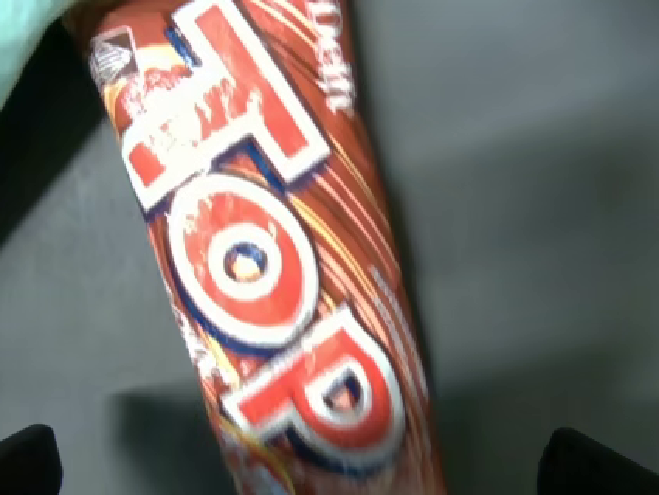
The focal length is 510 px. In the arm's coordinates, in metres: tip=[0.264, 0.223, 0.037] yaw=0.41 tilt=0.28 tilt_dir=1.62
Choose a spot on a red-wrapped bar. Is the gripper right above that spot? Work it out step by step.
Red-wrapped bar: pixel (222, 72)
Spot straight below the gripper: (290, 458)
Error right in the picture ≈ -0.012 m
Error up in the picture ≈ 0.068 m
Picture right, in the arm's axes = (cos(yaw), sin(yaw)) = (cos(0.41), sin(0.41)) = (0.917, 0.399)
Picture up, in the arm's axes = (-sin(yaw), cos(yaw)) = (-0.399, 0.917)
Move = error right × picture right + error up × picture up = -0.012 × (0.917, 0.399) + 0.068 × (-0.399, 0.917) = (-0.038, 0.058) m
Goal = tip + move = (0.264, 0.223) + (-0.038, 0.058) = (0.226, 0.281) m
Distance to move = √((-0.038)² + 0.058²) = 0.069 m
Lined up (within 0.02 m)? 0.069 ≥ 0.02, so no
